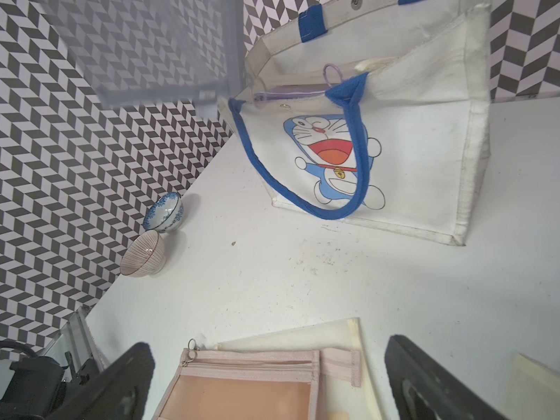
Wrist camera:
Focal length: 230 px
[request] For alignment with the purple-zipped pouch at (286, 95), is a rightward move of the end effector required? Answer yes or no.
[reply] yes
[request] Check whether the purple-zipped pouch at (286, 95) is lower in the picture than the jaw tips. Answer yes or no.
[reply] no
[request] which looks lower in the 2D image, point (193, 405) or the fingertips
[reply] point (193, 405)
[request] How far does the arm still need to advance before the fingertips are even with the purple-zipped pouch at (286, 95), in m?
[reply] ~0.215m
